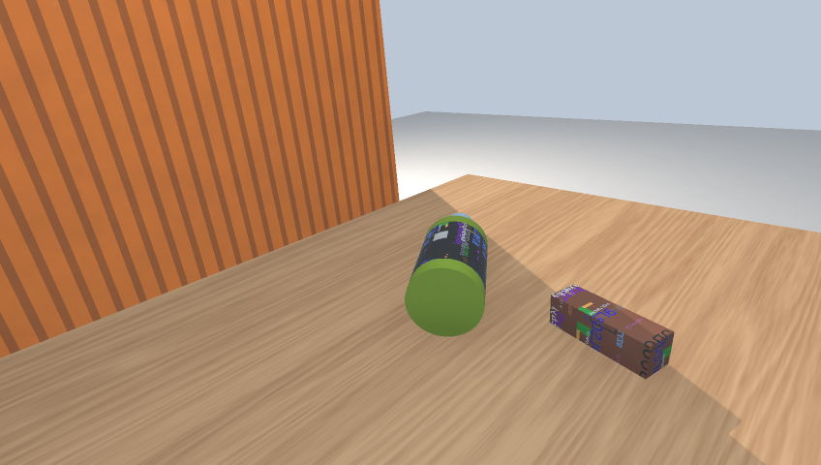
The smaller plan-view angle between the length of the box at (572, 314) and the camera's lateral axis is 59°.
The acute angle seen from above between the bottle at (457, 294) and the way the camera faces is 12°.
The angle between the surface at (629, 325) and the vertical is 90°.
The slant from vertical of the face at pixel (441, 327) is 0°.
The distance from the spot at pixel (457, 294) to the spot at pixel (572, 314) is 3.3 inches.
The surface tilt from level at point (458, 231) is 12°.
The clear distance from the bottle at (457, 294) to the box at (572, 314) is 1.9 inches.
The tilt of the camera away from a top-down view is 67°.
